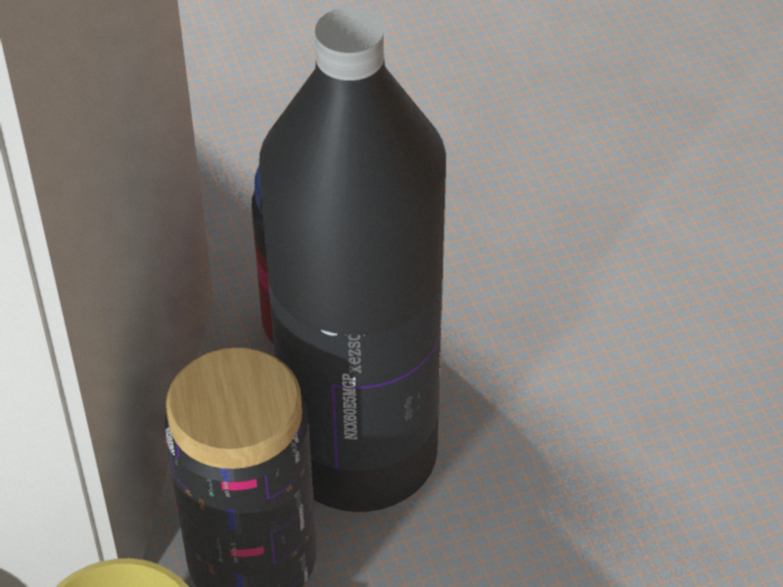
point (336, 292) camera depth = 82.7 centimeters
point (683, 262) camera depth = 108.7 centimeters
the bottle at (358, 266) camera depth = 81.2 centimeters
point (69, 515) camera depth = 85.9 centimeters
the jar at (242, 471) camera depth = 83.1 centimeters
point (451, 389) camera depth = 102.3 centimeters
straight-line distance the bottle at (358, 266) to the jar at (242, 471) = 11.3 centimeters
shallower of point (444, 352) and point (128, 346) = point (128, 346)
